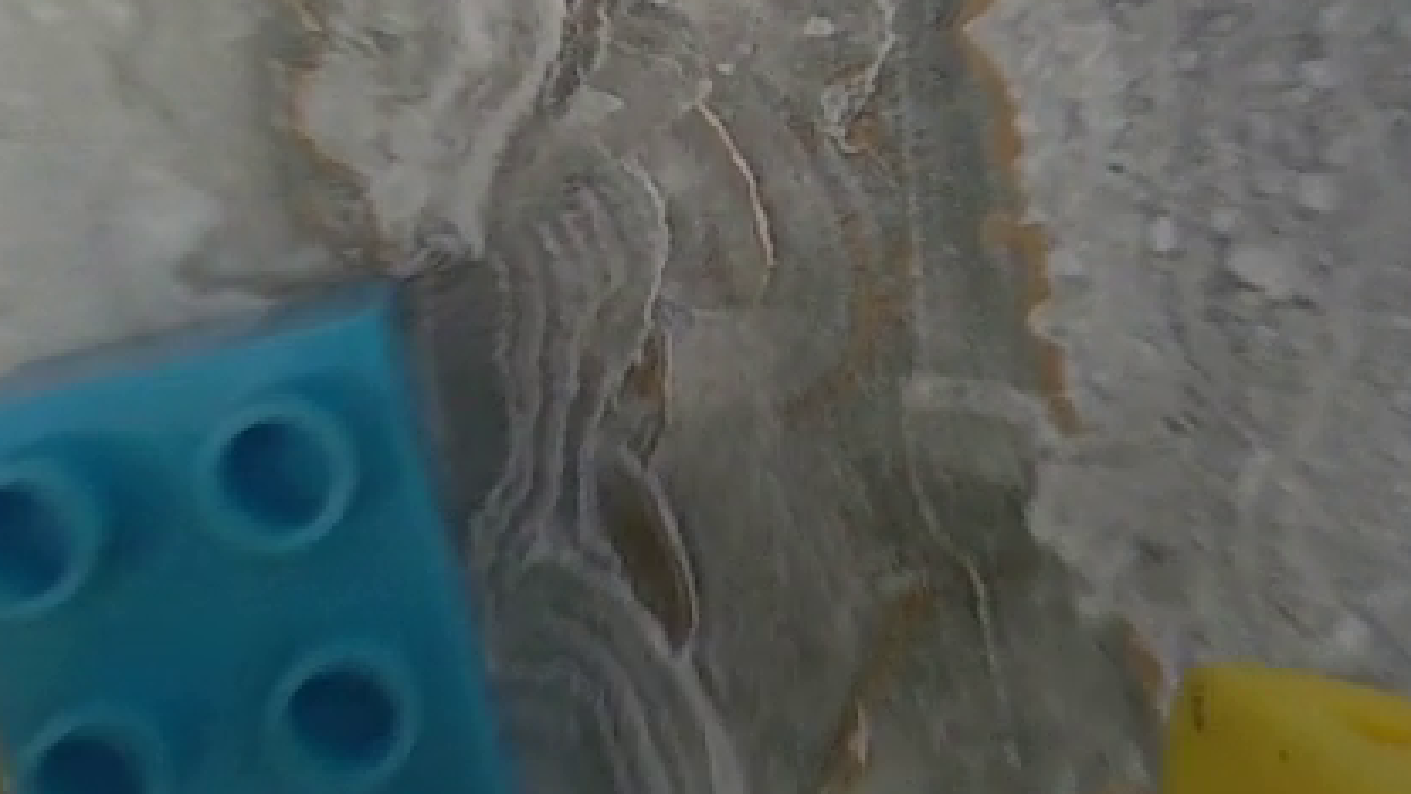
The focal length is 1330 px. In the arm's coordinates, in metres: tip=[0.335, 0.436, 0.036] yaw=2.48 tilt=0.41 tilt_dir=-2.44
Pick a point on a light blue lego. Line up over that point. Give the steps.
Light blue lego: pixel (239, 710)
Spot straight below the gripper: (562, 665)
Offset right in the image ≈ -0.021 m
Offset up in the image ≈ 0.006 m, after correcting for the viewing angle (in raw pixels, the point is below the landing spot)
Image right, in the arm's axes = (cos(yaw), sin(yaw)) = (cos(2.48), sin(2.48)) = (-0.789, 0.614)
Image up, in the arm's axes = (-sin(yaw), cos(yaw)) = (-0.614, -0.789)
Move = offset right × image right + offset up × image up = -0.021 × (-0.789, 0.614) + 0.006 × (-0.614, -0.789) = (0.013, -0.018) m
Target = tip + move = (0.335, 0.436) + (0.013, -0.018) = (0.348, 0.418) m
Distance to move = √(0.013² + (-0.018)²) = 0.022 m
Already lined up (within 0.02 m)? 0.022 ≥ 0.02, so no
